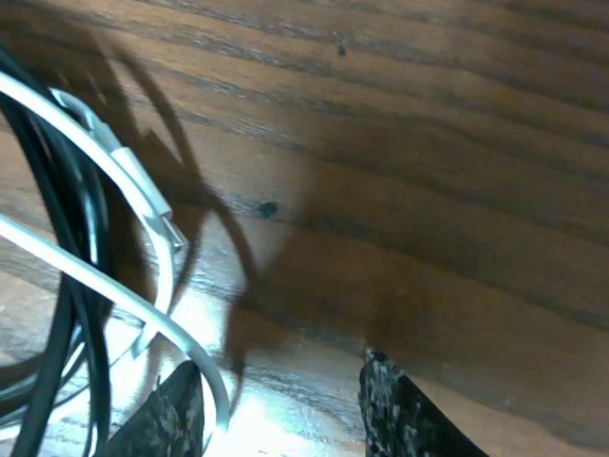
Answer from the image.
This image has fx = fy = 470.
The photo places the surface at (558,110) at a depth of 9.8 centimetres.
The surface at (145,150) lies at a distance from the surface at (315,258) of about 4.4 centimetres.
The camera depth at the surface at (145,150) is 10.2 centimetres.
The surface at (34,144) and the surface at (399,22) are 7.8 centimetres apart.
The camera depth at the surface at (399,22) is 9.7 centimetres.
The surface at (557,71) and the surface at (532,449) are 8.1 centimetres apart.
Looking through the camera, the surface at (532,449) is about 10.7 centimetres away.
